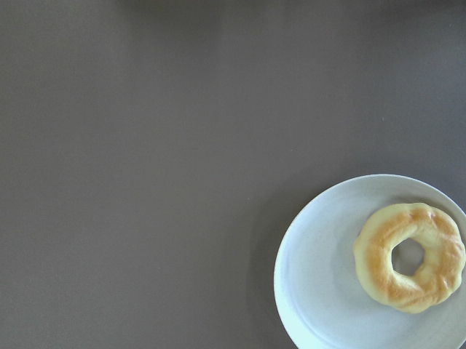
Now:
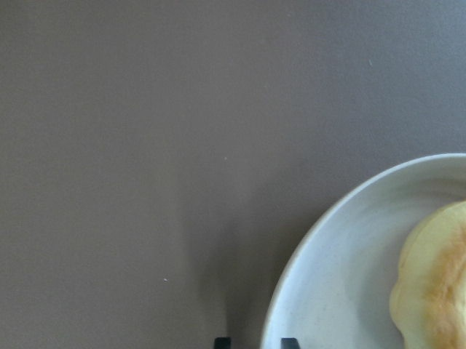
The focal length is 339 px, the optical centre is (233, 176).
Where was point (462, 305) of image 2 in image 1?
[387, 250]
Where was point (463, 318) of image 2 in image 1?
[385, 256]
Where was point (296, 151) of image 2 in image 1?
[328, 156]
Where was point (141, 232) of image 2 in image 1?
[243, 175]
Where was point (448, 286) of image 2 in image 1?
[382, 239]
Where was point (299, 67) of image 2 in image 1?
[341, 114]
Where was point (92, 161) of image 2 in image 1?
[230, 137]
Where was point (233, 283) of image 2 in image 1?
[279, 211]
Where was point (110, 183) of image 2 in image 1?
[235, 149]
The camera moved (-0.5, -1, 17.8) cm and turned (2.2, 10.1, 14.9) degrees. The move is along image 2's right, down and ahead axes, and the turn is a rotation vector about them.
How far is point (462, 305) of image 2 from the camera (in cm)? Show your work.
Same point in image 1: (387, 250)
Lens distortion: small
With the camera's turn undone = (387, 250) rotated by (-2.2, -10.1, -14.9) degrees = (335, 226)
Disparity in x = 335 − 462 = -127 px
Pixels from centre = 335 − 233 = 102 px
Depth = (focal length × move right − pixels from centre × move ahead) ÷ disparity = (339 × (-0.5) − 102 × 17.8) ÷ (-127) = (-169.5 − 1815.6) ÷ (-127) = -1985.1 ÷ (-127) = 15.6 cm
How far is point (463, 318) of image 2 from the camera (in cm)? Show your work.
Same point in image 1: (385, 256)
Lens distortion: small
With the camera's turn undone = (385, 256) rotated by (-2.2, -10.1, -14.9) degrees = (335, 232)
Disparity in x = 335 − 463 = -128 px
Pixels from centre = 335 − 233 = 102 px
Depth = (focal length × move right − pixels from centre × move ahead) ÷ disparity = (339 × (-0.5) − 102 × 17.8) ÷ (-128) = (-169.5 − 1815.6) ÷ (-128) = -1985.1 ÷ (-128) = 15.5 cm
